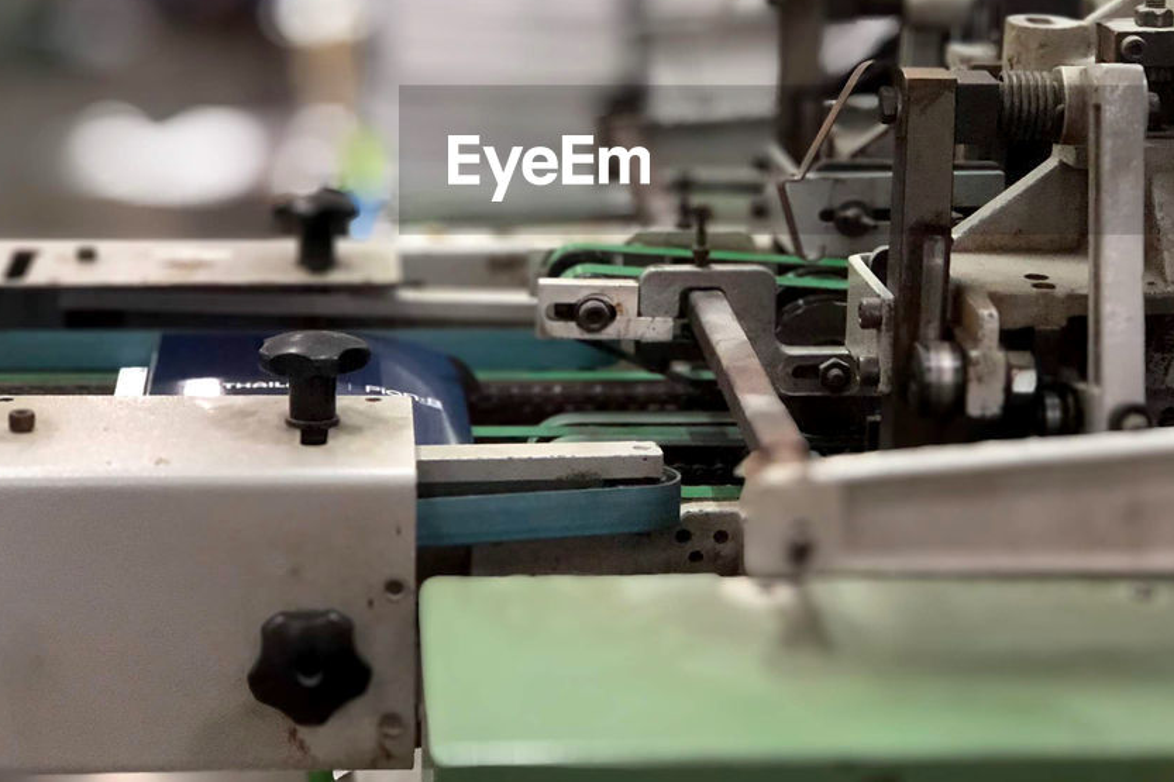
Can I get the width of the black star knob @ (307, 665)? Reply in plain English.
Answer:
I'd estimate 0.04 m.
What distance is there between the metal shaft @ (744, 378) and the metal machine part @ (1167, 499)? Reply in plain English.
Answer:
About 0.20 m, straight-line.
